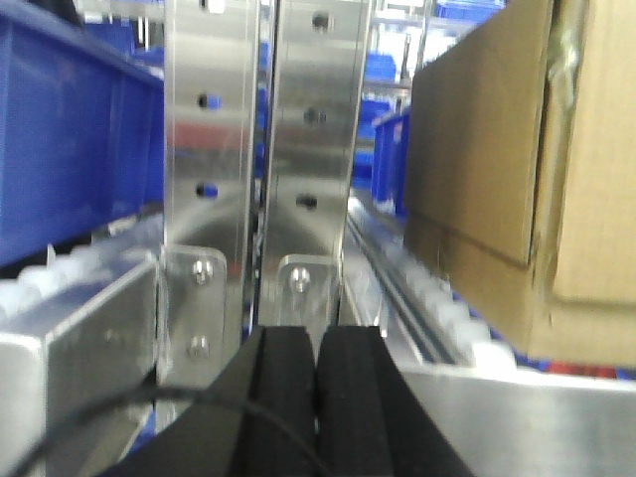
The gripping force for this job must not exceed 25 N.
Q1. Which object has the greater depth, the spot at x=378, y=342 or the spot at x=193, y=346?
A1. I think the spot at x=193, y=346.

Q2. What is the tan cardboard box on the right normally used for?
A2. Storing or shipping goods

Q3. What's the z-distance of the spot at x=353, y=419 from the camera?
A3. Looks like 7.5cm.

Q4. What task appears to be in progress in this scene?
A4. A gripper appears to be reaching toward a rack with roller tracks, perhaps to handle a container.

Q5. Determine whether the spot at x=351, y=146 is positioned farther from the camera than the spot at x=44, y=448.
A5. Yes.

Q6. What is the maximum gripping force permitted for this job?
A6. 25 N

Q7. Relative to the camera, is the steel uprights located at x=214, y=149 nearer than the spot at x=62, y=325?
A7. No.

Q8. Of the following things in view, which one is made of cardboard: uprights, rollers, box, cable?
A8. Box

